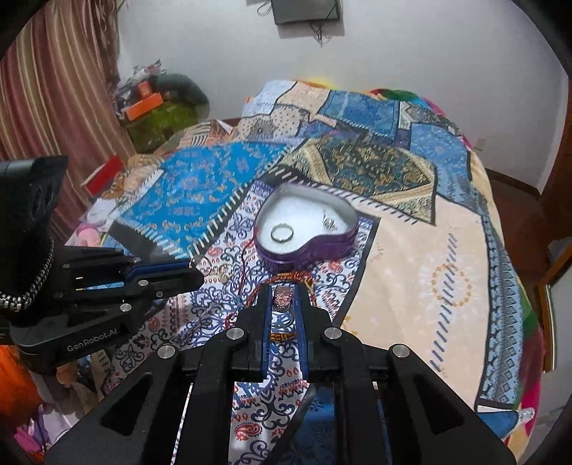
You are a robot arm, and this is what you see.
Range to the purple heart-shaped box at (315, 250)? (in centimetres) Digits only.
19.4
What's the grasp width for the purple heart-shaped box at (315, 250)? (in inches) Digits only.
3.7
